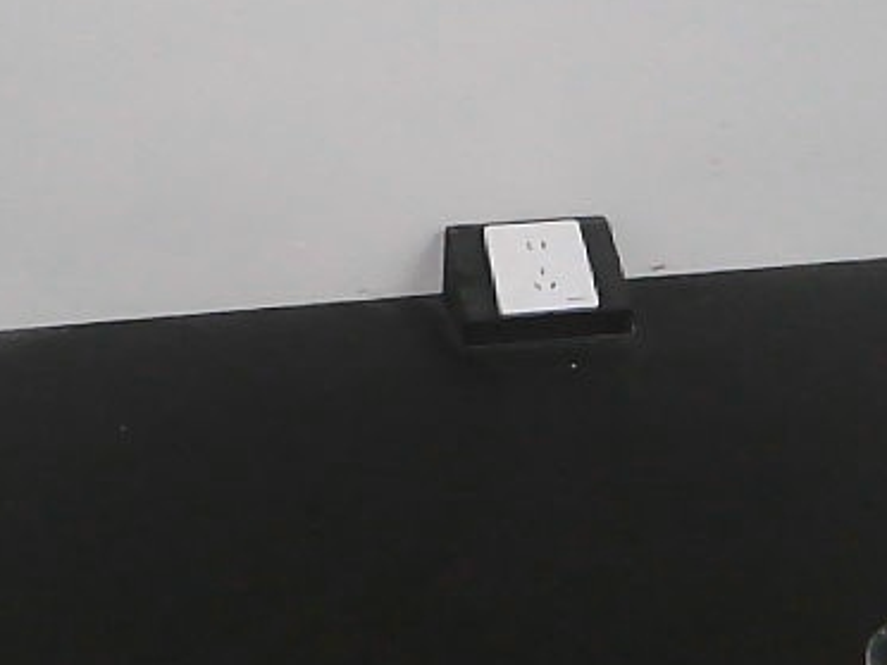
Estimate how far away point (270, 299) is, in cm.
103.3
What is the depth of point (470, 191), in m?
1.018
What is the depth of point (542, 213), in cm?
103.4
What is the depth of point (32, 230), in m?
0.971
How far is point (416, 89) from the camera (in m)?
0.974
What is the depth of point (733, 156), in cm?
104.4
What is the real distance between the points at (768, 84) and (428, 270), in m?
0.339
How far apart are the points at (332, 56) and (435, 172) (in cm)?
14.0
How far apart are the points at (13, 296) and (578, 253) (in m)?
0.481
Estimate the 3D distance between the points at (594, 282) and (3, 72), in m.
0.507
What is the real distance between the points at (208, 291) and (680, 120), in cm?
43.5
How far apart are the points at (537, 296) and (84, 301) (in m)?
0.385
